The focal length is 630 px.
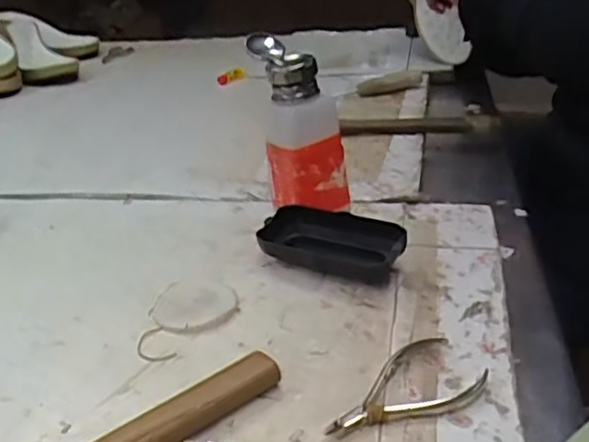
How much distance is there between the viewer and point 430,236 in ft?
1.67

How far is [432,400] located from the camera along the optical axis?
13.40 inches

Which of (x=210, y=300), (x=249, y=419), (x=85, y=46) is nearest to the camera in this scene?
(x=249, y=419)

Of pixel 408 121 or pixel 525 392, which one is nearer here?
pixel 525 392

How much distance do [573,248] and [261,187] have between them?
466 millimetres

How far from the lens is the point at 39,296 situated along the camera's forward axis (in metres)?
0.47

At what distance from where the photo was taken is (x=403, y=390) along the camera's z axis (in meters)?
0.36

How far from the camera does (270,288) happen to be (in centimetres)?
46.0

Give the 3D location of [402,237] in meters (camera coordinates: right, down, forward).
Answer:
(0.078, 0.012, 0.452)

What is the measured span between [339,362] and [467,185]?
0.32 m

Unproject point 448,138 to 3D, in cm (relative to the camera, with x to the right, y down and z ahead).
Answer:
(17.5, -9.4, 71.2)

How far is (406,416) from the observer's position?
1.107 feet

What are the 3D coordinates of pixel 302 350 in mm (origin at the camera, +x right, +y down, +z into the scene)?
(5, 83, 399)

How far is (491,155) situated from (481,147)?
0.065ft

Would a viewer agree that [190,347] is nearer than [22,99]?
Yes

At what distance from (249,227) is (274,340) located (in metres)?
0.15

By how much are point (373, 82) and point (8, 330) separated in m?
0.57

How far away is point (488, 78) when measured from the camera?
1.10 metres

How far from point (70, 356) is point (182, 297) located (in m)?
0.09

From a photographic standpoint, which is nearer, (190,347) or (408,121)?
(190,347)

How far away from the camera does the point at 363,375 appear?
37.1 cm

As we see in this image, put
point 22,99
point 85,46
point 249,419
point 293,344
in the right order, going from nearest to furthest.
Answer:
1. point 249,419
2. point 293,344
3. point 22,99
4. point 85,46

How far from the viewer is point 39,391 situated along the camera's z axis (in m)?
0.39
